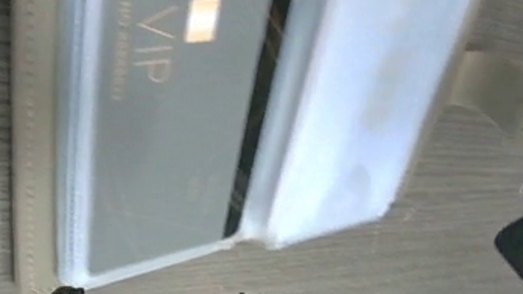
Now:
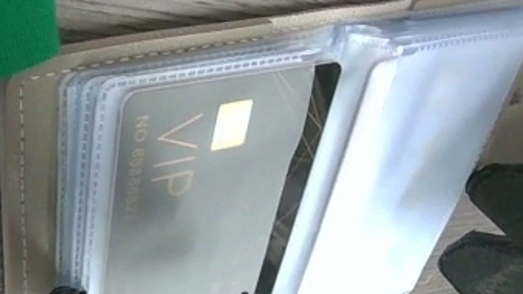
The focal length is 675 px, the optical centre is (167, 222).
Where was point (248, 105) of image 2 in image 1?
[216, 2]
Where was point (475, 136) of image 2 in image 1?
[432, 62]
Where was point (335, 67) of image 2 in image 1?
out of view
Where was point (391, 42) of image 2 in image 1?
out of view
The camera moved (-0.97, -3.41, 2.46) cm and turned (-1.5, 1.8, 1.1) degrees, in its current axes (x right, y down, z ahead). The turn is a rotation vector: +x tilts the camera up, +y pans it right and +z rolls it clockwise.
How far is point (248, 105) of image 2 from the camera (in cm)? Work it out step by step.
Match in image 1: (216, 2)
Lens distortion: small
With the camera's turn undone = (216, 2) rotated by (1.5, -1.8, -1.1) degrees = (191, -18)
Shift in y = -18 - 105 = -123 px
Pixels from centre = -18 - 222 = -240 px
Depth = (focal length * move down - pixels from centre * move ahead) / shift = (675 * (-3.41) - (-240) * 2.46) / (-123) = (-2301.75 - (-590.4)) / (-123) = -1711.35 / (-123) = 13.9 cm
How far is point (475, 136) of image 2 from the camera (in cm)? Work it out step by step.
Match in image 1: (432, 62)
Lens distortion: small
With the camera's turn undone = (432, 62) rotated by (1.5, -1.8, -1.1) degrees = (406, 40)
Shift in y = 40 - 136 = -96 px
Pixels from centre = 40 - 222 = -182 px
Depth = (focal length * move down - pixels from centre * move ahead) / shift = (675 * (-3.41) - (-182) * 2.46) / (-96) = (-2301.75 - (-447.72)) / (-96) = -1854.03 / (-96) = 19.3 cm
